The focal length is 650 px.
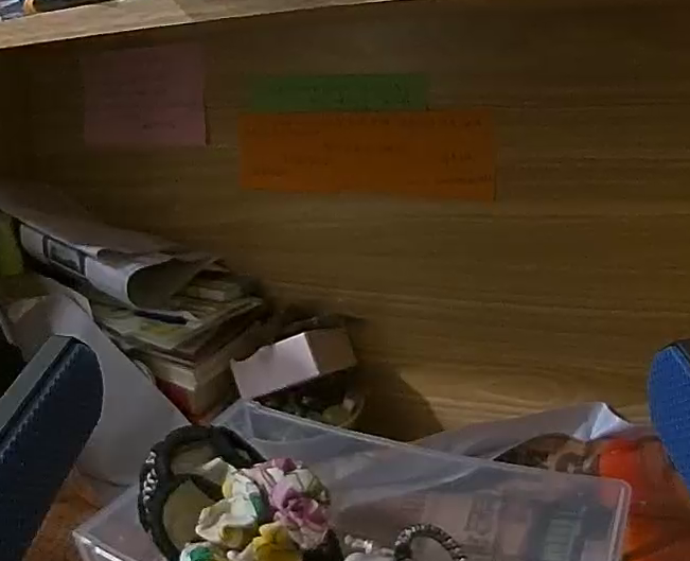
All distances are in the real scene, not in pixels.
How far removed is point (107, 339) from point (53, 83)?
28.4 cm

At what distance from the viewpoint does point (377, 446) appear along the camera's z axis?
40.1 cm

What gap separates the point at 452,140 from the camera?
1.468ft

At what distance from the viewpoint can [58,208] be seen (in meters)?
0.539

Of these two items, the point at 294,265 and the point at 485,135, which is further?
the point at 294,265

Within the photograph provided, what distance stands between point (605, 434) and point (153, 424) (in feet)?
1.125

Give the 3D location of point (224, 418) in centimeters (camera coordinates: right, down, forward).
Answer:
(-7.9, 9.2, 42.2)

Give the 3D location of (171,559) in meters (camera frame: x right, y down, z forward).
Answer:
(-0.093, 0.154, 0.325)

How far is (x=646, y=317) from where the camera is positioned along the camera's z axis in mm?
434

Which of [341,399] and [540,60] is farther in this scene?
[341,399]

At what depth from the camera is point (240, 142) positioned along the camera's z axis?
51.9cm

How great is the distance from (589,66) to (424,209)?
0.158 m

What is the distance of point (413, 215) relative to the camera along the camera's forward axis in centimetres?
48.0

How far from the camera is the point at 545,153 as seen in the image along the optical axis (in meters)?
0.423

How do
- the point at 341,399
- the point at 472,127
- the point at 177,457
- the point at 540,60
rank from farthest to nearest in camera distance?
the point at 341,399
the point at 472,127
the point at 540,60
the point at 177,457

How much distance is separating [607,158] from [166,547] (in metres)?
0.360

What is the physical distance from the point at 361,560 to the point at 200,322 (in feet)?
0.799

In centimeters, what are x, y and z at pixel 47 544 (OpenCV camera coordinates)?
(-20.9, 19.5, 40.6)

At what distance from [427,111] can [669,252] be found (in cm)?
19.7

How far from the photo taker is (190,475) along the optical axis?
0.344 m

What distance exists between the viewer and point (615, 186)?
411 mm

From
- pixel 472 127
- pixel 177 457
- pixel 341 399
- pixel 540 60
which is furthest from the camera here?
pixel 341 399
